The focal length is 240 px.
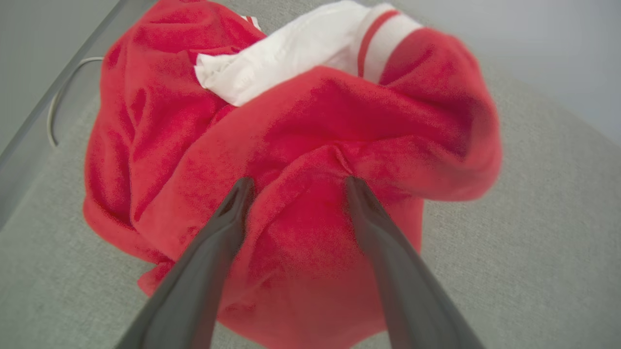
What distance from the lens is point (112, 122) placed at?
0.131 metres

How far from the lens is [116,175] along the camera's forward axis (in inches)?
5.01

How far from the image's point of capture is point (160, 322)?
0.053 m

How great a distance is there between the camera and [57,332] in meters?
0.135

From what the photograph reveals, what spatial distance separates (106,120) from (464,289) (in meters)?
0.265

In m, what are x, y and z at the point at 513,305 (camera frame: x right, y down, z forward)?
(0.162, 0.110, 0.179)

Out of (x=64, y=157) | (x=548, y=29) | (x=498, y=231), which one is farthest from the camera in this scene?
(x=548, y=29)

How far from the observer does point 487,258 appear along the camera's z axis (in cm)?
18.5

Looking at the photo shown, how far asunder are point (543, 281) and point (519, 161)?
110mm

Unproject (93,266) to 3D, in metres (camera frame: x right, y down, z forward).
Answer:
(-0.138, 0.064, 0.145)

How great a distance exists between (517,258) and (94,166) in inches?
12.32

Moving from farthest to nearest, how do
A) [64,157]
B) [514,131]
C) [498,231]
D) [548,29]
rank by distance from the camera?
1. [548,29]
2. [514,131]
3. [498,231]
4. [64,157]

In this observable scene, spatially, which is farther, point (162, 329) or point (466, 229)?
point (466, 229)

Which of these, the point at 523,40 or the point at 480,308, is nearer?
the point at 480,308

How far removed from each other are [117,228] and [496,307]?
0.864 feet

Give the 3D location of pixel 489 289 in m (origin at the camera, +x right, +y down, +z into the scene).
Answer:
(0.141, 0.096, 0.178)

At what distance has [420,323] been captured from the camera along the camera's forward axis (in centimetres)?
5.4

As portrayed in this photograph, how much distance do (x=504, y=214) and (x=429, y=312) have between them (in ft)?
0.672

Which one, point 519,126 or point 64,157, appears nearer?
point 64,157

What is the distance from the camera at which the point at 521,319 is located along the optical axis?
6.97 inches

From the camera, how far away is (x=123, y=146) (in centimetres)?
13.1

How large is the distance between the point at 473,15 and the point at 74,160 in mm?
495

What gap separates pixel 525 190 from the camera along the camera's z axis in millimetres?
215
